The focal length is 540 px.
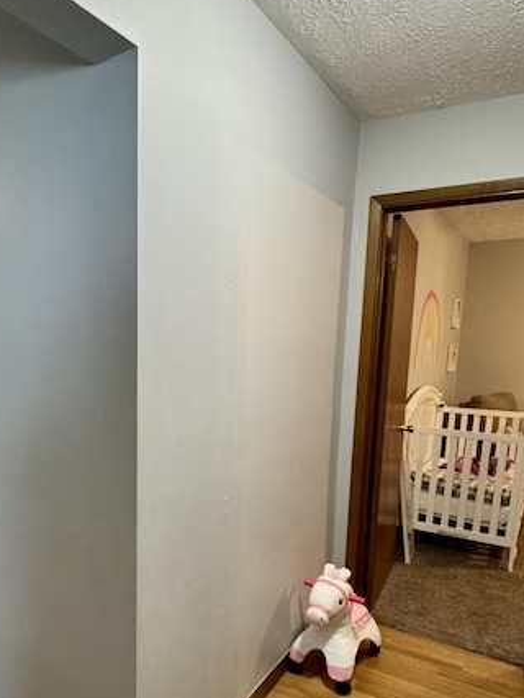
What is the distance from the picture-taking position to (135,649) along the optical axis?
1.29 meters

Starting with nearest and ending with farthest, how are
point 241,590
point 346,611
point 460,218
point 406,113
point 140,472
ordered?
point 140,472 → point 241,590 → point 346,611 → point 406,113 → point 460,218

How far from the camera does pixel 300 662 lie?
2.24m

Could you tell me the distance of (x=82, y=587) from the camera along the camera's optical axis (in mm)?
1361

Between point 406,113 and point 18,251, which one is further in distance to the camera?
point 406,113

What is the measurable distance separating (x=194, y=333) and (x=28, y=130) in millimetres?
687

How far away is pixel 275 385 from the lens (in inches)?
81.0

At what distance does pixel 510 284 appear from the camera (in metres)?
5.89

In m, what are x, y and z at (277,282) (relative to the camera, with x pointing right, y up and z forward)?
(0.03, 0.21, 2.04)

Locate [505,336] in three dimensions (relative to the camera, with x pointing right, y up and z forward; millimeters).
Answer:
(2261, 25, 5868)

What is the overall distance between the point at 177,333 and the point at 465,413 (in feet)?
10.3

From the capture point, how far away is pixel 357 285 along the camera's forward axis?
273 centimetres

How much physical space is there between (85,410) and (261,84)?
3.84ft

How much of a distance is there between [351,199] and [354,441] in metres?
1.12

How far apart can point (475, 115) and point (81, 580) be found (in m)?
2.37

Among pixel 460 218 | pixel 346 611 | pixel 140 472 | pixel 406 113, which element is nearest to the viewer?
pixel 140 472

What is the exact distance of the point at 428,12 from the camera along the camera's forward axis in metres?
1.91

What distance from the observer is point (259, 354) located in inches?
75.9

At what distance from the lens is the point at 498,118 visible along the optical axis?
2.55 m

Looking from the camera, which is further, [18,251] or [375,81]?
[375,81]

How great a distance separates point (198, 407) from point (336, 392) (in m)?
1.24

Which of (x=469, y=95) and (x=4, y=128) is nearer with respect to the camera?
(x=4, y=128)

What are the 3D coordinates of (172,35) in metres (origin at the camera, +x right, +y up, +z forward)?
(-0.24, 0.74, 1.43)
